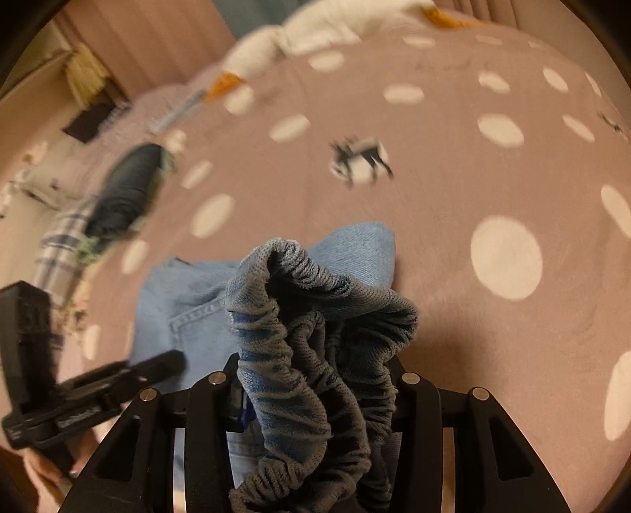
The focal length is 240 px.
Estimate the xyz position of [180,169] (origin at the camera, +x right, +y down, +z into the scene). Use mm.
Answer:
(-297, -223, 449)

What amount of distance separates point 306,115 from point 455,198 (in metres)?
0.296

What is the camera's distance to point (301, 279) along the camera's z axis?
73 mm

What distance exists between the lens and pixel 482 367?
113 millimetres

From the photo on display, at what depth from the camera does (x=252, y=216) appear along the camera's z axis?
10.18 inches

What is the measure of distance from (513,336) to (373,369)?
0.108m

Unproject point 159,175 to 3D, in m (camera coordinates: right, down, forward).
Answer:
(-0.345, -0.211, 0.434)

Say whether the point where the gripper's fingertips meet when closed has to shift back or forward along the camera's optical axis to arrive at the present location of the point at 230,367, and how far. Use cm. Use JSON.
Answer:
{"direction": "back", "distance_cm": 4.4}

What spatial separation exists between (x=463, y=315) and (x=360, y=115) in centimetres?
30.3

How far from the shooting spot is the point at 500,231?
0.148 meters

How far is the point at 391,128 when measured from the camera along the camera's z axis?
0.842 ft

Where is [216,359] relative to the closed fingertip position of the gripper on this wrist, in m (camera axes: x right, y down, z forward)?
(-0.065, 0.021, 0.012)

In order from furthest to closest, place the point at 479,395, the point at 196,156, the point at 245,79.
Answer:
the point at 245,79, the point at 196,156, the point at 479,395

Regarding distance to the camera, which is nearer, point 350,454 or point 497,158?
point 350,454

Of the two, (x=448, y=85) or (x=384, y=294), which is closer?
(x=384, y=294)

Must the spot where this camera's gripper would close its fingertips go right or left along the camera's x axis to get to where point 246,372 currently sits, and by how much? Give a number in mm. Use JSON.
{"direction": "left", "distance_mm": 22}

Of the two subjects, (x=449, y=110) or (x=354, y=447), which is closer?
(x=354, y=447)

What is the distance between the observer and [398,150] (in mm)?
230

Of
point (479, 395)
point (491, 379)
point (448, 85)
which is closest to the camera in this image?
point (479, 395)

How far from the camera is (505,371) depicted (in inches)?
4.13

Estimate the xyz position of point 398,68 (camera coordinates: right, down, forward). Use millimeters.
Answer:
(151, -362, 304)

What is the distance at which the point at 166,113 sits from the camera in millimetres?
728

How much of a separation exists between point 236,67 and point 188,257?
0.585 metres

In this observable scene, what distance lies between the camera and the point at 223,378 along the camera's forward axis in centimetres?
7.8

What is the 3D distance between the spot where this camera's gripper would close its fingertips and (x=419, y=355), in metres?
0.065

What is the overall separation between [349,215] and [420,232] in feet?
0.211

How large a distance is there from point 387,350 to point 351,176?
19.3 centimetres
